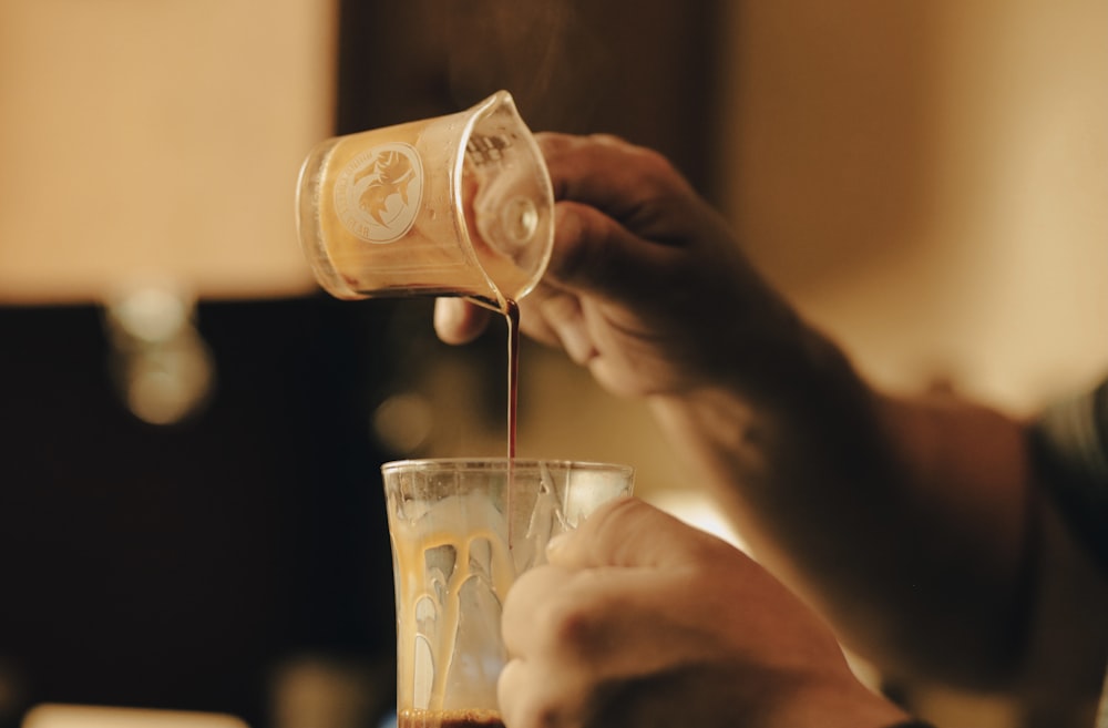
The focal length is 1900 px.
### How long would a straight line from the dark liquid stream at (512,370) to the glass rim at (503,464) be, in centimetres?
Approx. 7.6 centimetres

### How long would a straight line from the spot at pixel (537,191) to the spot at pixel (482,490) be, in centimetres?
Approx. 14.5 centimetres

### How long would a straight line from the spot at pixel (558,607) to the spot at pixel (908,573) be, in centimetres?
Approx. 36.3 centimetres

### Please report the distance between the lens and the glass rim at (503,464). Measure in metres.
Approx. 0.557 metres

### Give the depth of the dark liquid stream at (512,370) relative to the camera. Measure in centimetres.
Approx. 62.8 centimetres

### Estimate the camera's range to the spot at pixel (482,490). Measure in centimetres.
Approx. 56.0 centimetres

